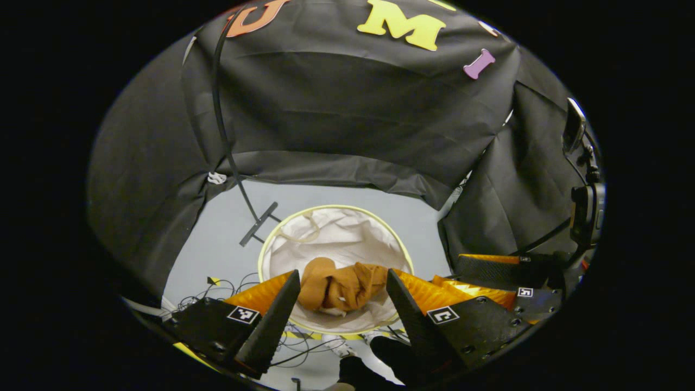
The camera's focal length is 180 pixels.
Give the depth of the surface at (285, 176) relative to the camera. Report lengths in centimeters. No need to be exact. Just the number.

84

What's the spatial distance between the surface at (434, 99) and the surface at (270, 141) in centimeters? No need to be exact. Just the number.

73

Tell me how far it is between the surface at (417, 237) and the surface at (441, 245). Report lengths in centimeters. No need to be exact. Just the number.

21

